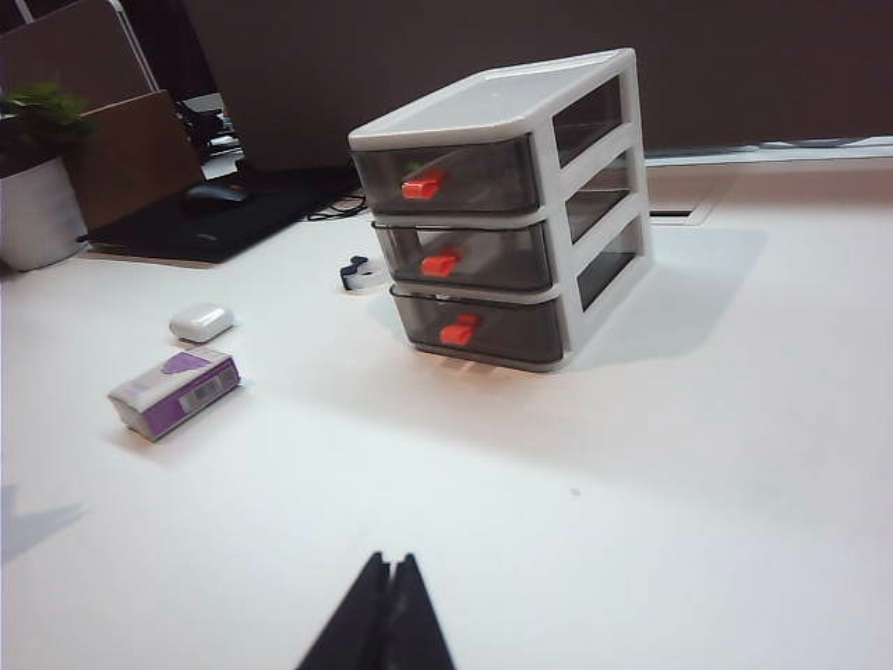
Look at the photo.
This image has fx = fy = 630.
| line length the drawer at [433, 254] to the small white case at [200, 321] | 27 centimetres |
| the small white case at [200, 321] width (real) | 5 centimetres |
